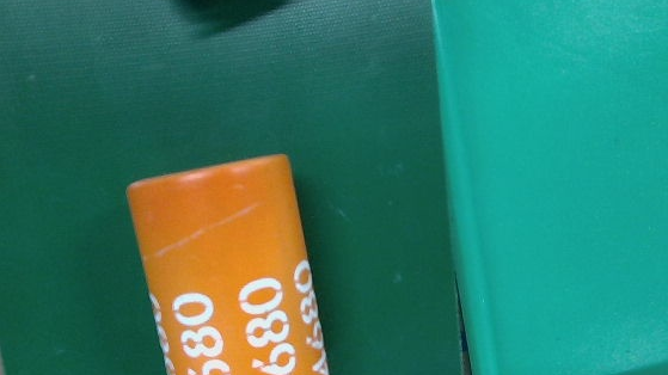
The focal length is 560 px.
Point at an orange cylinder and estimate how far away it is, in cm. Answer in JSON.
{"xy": [220, 239], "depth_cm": 13.4}
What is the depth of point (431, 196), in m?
0.18
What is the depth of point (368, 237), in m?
0.18
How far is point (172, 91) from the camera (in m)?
0.17
